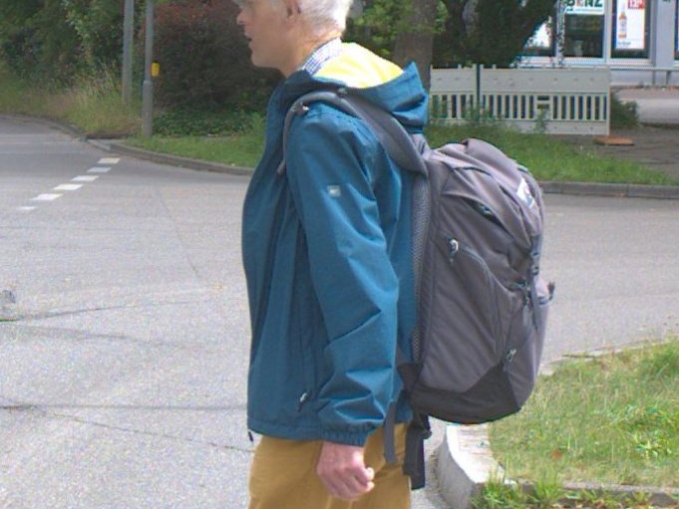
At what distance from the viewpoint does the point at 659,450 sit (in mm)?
12102

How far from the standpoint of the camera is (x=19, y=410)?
1436cm

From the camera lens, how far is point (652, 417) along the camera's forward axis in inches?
512

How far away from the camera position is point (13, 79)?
76539mm
